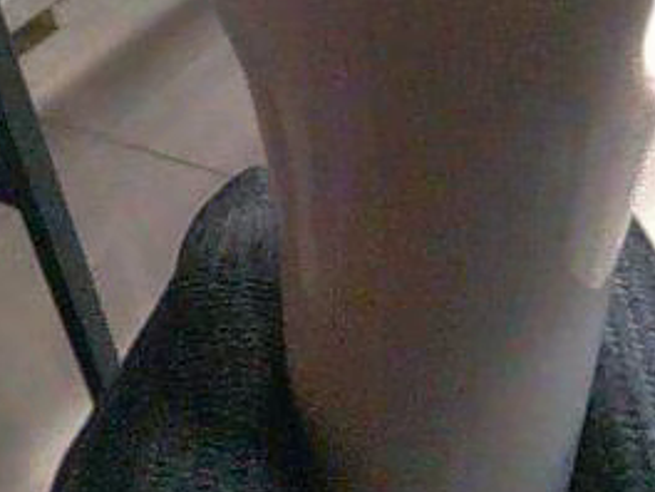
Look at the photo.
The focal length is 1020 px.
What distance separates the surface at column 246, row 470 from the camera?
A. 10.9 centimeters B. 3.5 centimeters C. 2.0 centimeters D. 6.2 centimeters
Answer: D.
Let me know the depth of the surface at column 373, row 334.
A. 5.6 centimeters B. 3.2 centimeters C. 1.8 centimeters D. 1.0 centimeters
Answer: A.
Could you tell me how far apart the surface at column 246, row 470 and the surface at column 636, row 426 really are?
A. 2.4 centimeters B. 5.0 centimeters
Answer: A.
